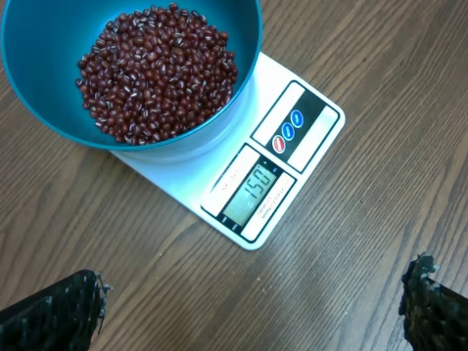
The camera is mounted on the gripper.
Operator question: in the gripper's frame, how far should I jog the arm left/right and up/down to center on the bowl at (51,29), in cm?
15.0 centimeters left and 6.8 centimeters up

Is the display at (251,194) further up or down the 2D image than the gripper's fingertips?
up

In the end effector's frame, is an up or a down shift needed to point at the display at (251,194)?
down

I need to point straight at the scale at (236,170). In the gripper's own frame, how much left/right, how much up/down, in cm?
1.6 centimeters left and 4.2 centimeters down

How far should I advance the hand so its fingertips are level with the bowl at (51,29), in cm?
18.3 centimeters

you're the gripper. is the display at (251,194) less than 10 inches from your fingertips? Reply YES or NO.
YES

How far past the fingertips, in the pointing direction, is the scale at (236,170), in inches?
6.8 inches

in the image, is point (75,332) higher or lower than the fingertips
lower

